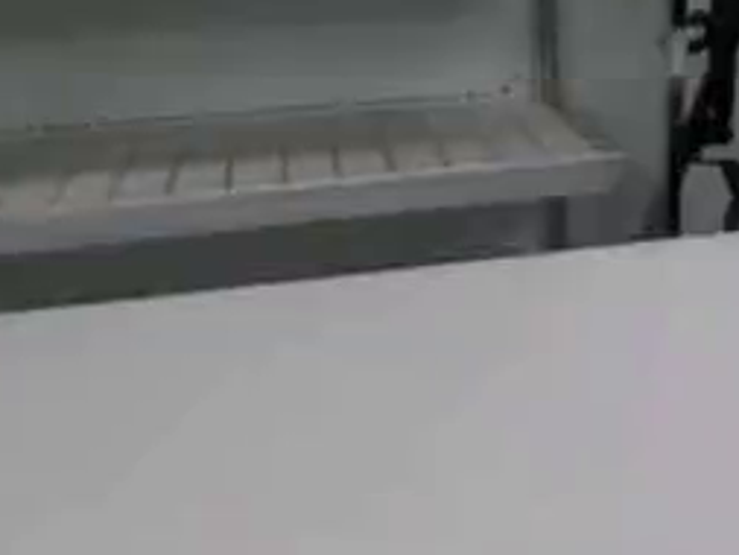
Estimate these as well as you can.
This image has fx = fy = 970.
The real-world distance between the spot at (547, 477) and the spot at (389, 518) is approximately 6 cm.
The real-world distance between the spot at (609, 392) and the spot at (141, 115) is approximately 104 cm.
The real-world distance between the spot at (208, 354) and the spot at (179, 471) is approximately 11 cm.
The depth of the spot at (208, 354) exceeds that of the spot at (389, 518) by 15 cm.
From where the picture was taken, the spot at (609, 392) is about 42 cm away.
